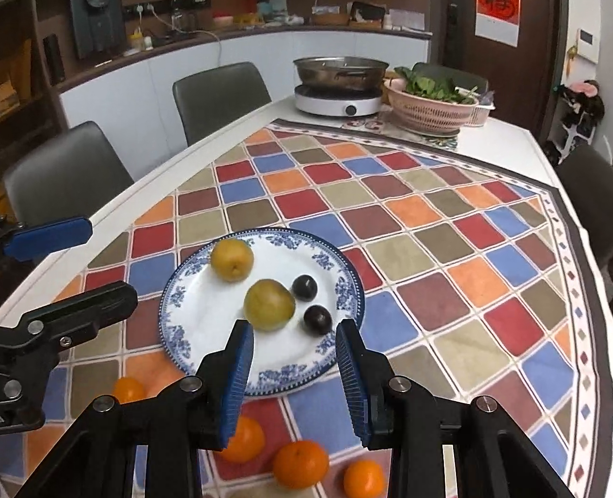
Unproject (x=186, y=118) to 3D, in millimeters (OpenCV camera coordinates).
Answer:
(-354, -389, 777)

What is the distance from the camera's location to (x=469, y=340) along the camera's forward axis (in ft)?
0.877

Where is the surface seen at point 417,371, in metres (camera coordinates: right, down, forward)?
(0.104, 0.114, 0.249)

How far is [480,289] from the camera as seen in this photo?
315mm

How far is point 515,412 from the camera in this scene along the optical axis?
0.202 metres

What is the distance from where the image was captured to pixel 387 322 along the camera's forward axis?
11.44 inches

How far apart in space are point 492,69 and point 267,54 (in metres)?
1.585

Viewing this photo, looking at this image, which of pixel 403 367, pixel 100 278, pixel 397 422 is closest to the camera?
pixel 397 422

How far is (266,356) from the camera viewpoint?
10.36 inches

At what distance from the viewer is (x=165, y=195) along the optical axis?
483 mm

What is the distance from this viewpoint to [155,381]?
0.790 feet

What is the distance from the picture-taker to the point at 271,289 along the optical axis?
10.48 inches

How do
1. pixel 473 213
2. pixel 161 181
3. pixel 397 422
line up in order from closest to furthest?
1. pixel 397 422
2. pixel 473 213
3. pixel 161 181

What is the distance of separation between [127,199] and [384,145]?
0.534 metres

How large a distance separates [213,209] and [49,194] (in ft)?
2.000

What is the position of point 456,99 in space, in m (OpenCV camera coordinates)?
(0.382, -0.374, 0.617)

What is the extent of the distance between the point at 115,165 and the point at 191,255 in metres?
0.649

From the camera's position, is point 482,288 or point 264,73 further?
point 264,73

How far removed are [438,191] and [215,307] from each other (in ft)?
1.302

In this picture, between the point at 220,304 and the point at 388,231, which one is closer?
the point at 220,304

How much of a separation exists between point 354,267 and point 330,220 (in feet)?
0.303

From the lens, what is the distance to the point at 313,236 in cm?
36.7

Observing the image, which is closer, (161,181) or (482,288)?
(482,288)
